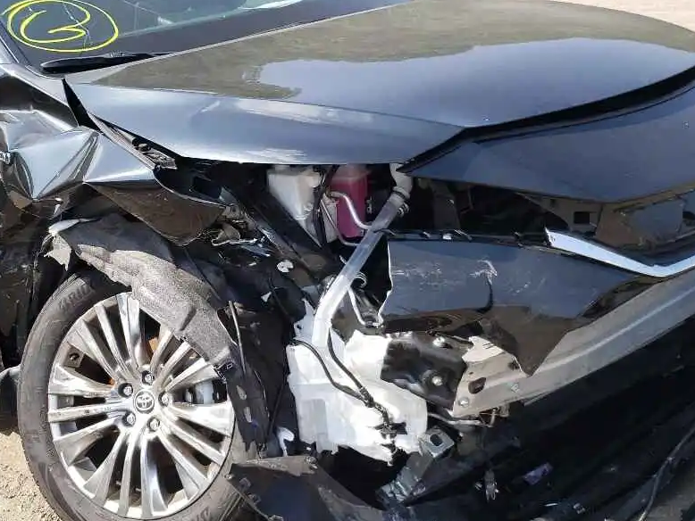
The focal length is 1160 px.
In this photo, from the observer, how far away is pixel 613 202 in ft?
8.73

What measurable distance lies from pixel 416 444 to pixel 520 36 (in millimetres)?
1271

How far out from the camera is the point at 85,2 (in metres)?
3.63

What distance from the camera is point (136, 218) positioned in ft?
9.86

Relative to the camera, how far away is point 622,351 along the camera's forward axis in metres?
2.91

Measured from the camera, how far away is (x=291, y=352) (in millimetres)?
2828

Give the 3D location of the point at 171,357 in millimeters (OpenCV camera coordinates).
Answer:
(-467, 256, 3071)

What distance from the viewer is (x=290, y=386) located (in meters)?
2.86

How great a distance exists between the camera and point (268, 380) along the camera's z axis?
9.46 feet

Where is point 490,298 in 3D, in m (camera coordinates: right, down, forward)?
(0.32, 0.08, 2.58)

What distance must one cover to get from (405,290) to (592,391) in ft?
2.46

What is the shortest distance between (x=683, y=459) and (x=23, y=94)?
2033mm

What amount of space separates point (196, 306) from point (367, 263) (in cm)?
49

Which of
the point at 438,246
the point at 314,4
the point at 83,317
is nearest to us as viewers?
the point at 438,246

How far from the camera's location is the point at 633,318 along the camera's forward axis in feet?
9.43

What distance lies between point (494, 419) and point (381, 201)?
1.98ft

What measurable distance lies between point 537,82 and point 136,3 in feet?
4.75

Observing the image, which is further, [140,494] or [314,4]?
[314,4]

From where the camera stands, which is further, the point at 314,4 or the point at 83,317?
the point at 314,4

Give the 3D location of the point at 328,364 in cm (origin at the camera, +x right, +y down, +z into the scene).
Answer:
(-5, 25, 277)

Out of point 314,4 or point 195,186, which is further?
point 314,4

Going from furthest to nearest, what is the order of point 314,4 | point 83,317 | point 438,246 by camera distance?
point 314,4 > point 83,317 > point 438,246

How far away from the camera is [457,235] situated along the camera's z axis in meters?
2.68
